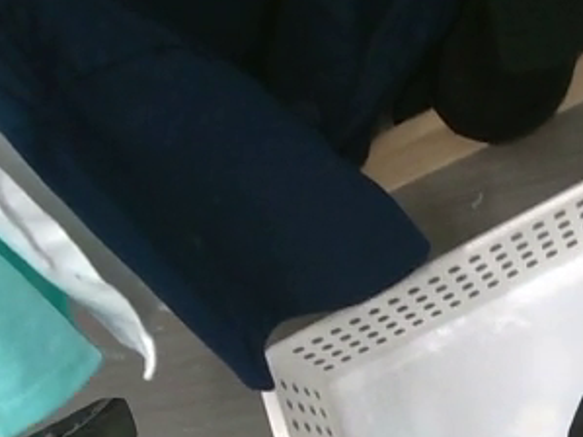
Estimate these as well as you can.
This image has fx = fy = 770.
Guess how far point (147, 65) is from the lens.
Depth: 28.3 centimeters.
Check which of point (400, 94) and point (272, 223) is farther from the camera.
Point (400, 94) is the farther one.
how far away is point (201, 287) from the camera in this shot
Approximately 32.9 centimeters.
